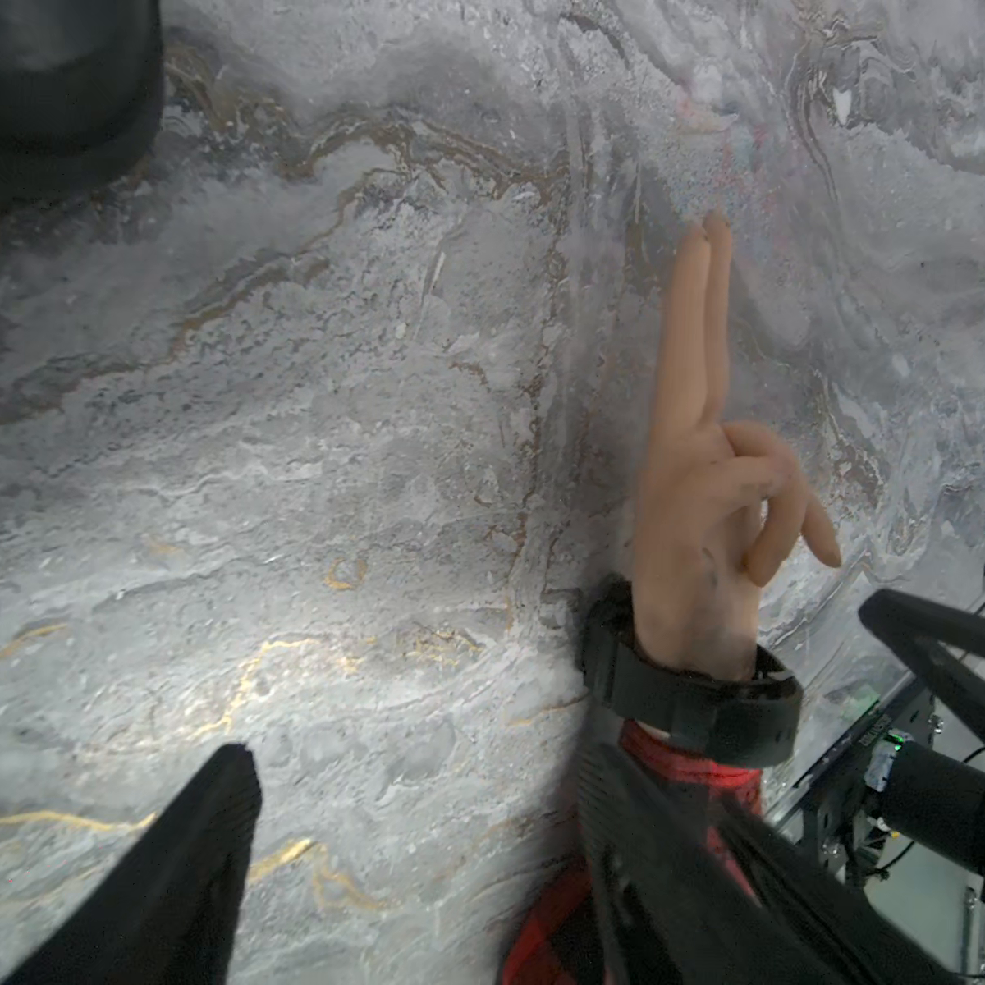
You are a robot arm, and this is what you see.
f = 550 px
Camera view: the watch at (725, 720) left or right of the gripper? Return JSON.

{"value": "right"}

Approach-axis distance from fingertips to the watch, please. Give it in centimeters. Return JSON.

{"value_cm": 8.6}

